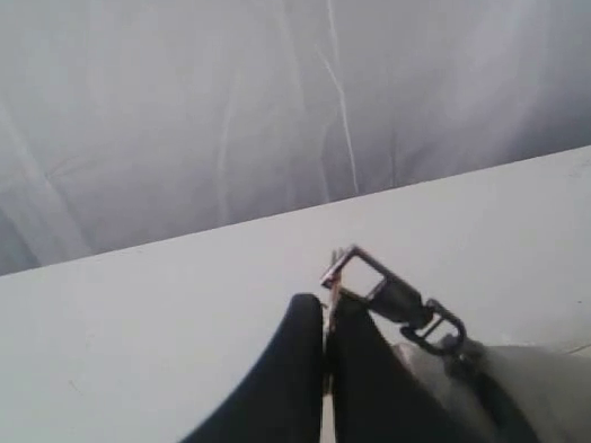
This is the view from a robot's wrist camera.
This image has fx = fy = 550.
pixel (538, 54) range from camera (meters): 0.57
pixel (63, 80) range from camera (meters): 0.52
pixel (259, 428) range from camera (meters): 0.07
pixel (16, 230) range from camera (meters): 0.63
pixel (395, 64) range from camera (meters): 0.56
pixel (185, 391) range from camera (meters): 0.45
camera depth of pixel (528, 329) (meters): 0.44
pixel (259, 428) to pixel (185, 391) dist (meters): 0.40
